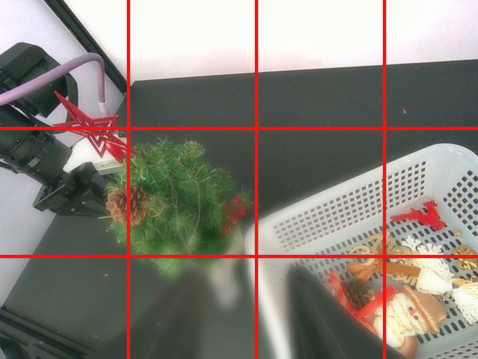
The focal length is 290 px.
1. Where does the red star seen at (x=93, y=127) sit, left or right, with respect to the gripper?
Left
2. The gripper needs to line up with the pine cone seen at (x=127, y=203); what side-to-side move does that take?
12.0 cm to the left
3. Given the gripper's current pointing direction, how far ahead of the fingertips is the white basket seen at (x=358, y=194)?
32.0 cm
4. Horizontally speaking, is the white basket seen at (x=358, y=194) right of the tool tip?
Yes
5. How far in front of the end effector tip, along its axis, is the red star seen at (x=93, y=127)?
19.8 cm
